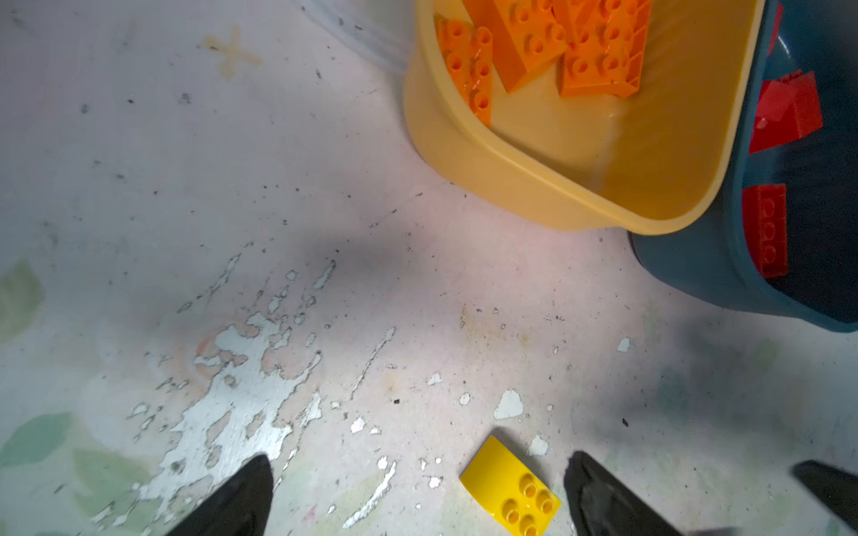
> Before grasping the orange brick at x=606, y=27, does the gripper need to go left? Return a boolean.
False
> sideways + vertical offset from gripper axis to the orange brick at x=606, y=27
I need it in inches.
Right by 4.4 inches, up by 5.4 inches.
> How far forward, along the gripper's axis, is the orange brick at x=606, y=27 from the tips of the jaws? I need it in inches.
About 6.3 inches.
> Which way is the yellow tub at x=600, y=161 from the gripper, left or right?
Right.
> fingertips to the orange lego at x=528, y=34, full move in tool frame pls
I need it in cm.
Right by 6.2 centimeters, up by 13.0 centimeters, forward by 13.9 centimeters.
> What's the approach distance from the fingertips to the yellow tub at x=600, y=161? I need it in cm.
About 15.1 centimeters.
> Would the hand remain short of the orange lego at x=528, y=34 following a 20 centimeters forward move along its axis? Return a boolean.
False
